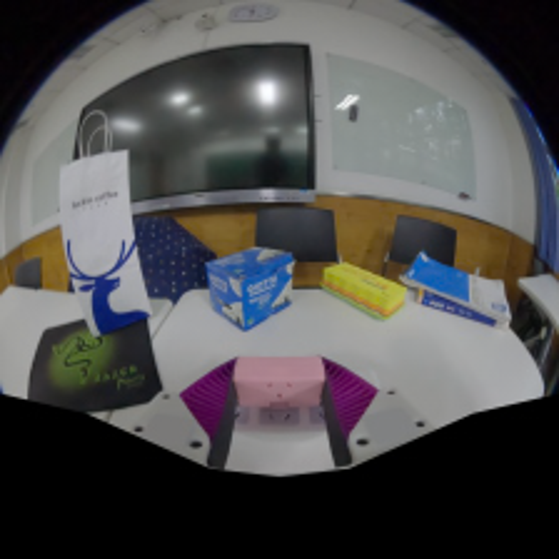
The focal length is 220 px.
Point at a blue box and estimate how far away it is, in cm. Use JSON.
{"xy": [248, 288], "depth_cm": 29.7}
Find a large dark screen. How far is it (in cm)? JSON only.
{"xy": [210, 123], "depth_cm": 96.6}
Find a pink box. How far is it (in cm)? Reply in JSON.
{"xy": [278, 388], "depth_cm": 13.0}
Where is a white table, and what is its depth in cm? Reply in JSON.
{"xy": [425, 338], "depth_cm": 28.3}
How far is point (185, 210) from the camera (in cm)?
127.9
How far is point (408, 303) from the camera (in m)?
0.383
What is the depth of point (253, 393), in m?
0.132
